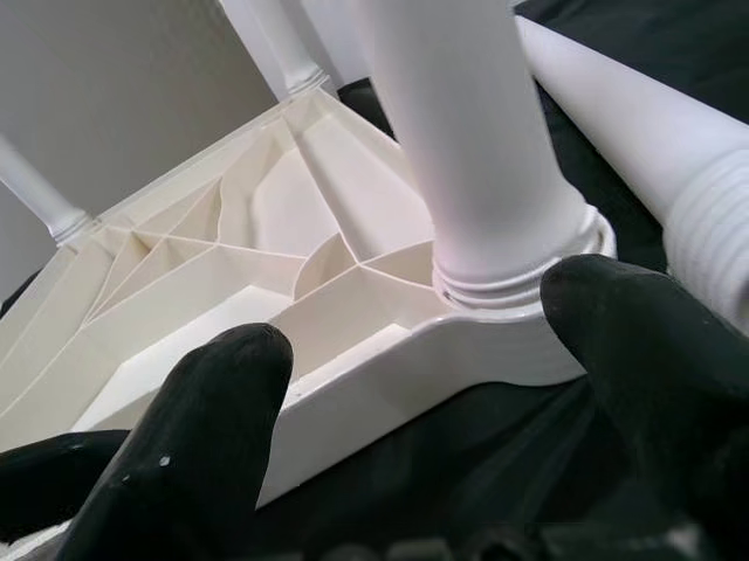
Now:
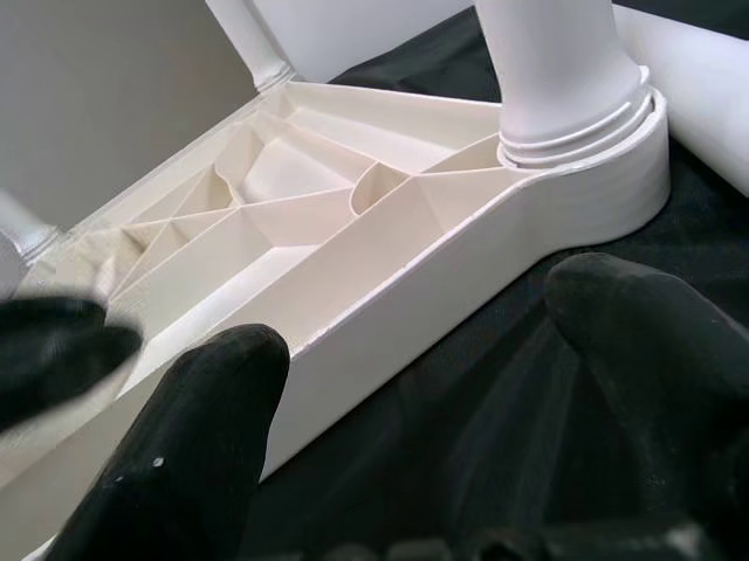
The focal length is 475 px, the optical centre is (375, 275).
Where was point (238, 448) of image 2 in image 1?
on the gripper
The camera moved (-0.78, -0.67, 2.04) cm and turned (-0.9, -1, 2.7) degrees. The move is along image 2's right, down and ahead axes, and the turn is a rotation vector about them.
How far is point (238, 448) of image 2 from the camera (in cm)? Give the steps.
Match in image 1: it moves with the camera, so can't triangulate
Depth ≈ 7.5 cm
